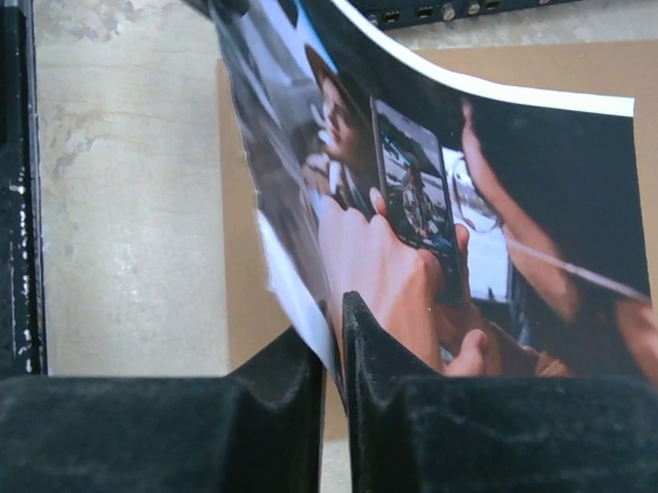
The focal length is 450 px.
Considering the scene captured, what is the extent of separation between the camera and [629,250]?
341 mm

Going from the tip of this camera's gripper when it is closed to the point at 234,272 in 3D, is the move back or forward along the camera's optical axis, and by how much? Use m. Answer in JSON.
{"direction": "forward", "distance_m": 0.173}

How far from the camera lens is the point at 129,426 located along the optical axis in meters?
0.032

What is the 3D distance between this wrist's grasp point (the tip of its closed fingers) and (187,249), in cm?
20.9

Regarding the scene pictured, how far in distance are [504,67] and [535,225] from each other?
148 millimetres

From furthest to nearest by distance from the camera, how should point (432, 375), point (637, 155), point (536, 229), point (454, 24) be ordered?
point (454, 24)
point (637, 155)
point (536, 229)
point (432, 375)

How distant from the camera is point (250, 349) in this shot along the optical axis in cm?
30.6

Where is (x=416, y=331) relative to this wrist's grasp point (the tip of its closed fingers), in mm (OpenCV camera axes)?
(60, 42, 165)

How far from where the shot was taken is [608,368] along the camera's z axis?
313 millimetres

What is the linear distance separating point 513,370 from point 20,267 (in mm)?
356

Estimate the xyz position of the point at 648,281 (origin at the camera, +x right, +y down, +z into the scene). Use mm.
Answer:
(246, 27, 334)

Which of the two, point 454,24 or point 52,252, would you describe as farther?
point 454,24

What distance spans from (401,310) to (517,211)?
12.4 cm

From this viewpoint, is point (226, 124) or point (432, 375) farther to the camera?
point (226, 124)

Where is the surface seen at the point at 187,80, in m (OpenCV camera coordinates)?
(-0.116, -0.136, 0.371)

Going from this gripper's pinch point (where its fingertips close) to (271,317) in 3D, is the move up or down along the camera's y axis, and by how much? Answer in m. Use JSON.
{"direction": "down", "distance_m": 0.032}

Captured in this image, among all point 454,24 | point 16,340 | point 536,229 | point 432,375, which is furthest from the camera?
point 454,24

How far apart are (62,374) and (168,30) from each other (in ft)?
0.940

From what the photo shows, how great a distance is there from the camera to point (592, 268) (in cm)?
33.5

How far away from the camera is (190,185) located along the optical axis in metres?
0.343

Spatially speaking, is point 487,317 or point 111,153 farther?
point 111,153

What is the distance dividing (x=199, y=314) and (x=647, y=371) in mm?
324

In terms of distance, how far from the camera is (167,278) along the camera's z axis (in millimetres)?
322

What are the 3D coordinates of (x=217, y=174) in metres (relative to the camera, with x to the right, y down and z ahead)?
(-0.086, -0.056, 0.347)

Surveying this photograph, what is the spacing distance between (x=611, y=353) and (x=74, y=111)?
1.476ft

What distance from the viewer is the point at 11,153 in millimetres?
342

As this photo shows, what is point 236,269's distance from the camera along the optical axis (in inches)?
12.72
